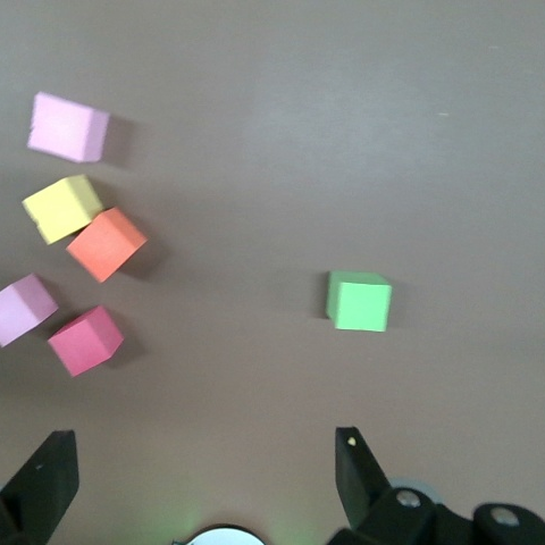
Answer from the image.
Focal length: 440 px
If a robot used the orange block at (111, 239)'s position as its estimate of where the lilac-pink block at (23, 305) is, which way would that estimate be off in the image, right or left? Return JSON.
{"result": "right"}
Between the orange block at (111, 239) and the lilac-pink block at (23, 305), which would max() with key set to pixel x return, the orange block at (111, 239) or the lilac-pink block at (23, 305)? Return JSON.
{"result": "the orange block"}
After turning the picture upside down, would the orange block at (111, 239) end up nearer the top edge than the pink block at (91, 337)? Return JSON.
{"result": "no"}
